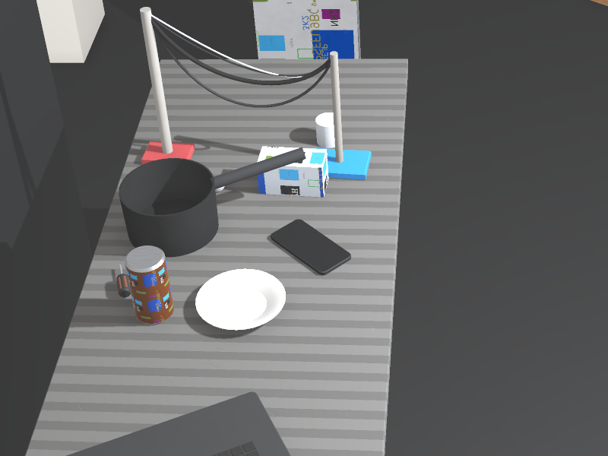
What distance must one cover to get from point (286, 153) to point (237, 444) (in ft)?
1.96

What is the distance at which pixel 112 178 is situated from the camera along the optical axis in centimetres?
381.9

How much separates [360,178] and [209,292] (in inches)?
16.10

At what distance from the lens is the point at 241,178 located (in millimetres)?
2270

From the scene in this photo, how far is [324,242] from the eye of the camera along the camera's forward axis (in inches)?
88.49

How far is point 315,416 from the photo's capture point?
6.368 ft

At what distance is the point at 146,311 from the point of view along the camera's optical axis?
2.10 m

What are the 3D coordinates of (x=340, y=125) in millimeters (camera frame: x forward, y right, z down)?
(2364, 67, -190)

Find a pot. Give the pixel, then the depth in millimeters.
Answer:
(180, 194), 2370 millimeters

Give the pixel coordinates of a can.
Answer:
(149, 284)

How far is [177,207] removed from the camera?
235.7cm

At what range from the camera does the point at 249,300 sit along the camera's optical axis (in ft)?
7.04

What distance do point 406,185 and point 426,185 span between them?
2.33 inches

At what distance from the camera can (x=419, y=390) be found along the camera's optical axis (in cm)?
307.3

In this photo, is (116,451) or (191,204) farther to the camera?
(191,204)

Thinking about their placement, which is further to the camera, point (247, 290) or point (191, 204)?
point (191, 204)

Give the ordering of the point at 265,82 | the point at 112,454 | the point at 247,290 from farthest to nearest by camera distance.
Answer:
the point at 265,82, the point at 247,290, the point at 112,454

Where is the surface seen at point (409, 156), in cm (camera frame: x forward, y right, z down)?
(381.1, 31.4, -21.2)

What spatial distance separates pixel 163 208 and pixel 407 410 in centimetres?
95.8
